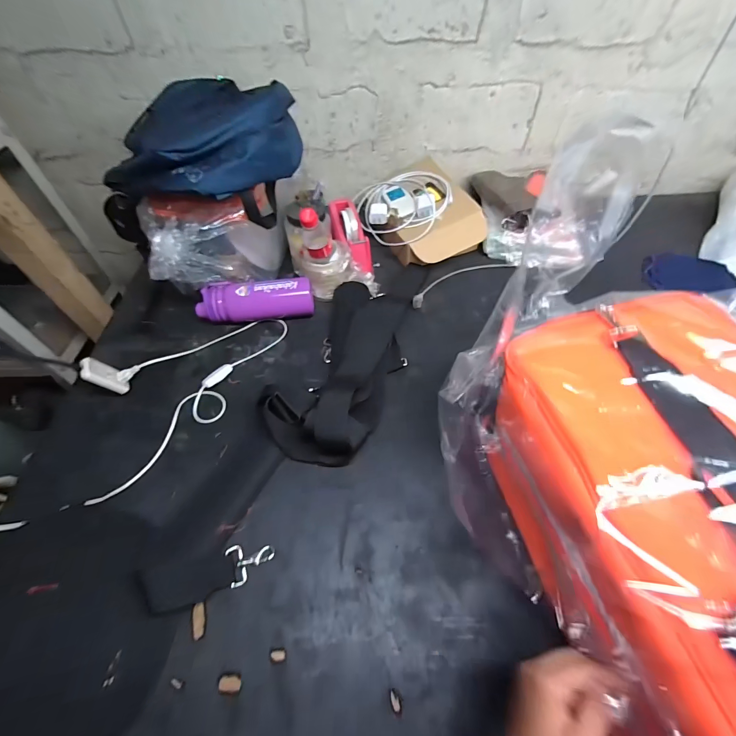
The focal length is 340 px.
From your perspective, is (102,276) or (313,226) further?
(102,276)

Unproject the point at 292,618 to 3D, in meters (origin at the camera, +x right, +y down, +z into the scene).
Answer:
(-0.096, 0.317, 0.429)

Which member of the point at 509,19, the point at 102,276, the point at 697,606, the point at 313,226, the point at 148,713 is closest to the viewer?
the point at 697,606

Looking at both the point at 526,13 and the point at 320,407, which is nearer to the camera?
the point at 320,407

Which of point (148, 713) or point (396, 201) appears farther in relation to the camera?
point (396, 201)

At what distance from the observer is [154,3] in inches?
28.24

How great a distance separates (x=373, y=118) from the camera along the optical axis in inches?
35.26

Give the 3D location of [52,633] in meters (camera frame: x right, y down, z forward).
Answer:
(-0.378, 0.319, 0.407)

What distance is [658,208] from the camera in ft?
2.773

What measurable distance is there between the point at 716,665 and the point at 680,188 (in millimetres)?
1275

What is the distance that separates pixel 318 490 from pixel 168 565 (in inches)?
8.43

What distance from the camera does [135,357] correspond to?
716 mm

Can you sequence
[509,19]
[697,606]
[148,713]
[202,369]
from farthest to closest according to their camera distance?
1. [509,19]
2. [202,369]
3. [148,713]
4. [697,606]

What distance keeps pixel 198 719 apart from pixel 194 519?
21.4cm

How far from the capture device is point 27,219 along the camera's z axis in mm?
700

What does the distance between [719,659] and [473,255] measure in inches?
30.83

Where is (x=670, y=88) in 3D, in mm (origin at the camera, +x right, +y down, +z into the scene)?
(753, -696, 843)

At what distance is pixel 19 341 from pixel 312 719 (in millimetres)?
1054

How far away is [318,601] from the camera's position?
44.0 centimetres

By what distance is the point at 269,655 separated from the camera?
0.406 m

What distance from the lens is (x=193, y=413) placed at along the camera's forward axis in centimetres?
59.6

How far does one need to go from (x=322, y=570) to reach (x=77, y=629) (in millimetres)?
297

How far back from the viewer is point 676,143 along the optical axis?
0.925 metres
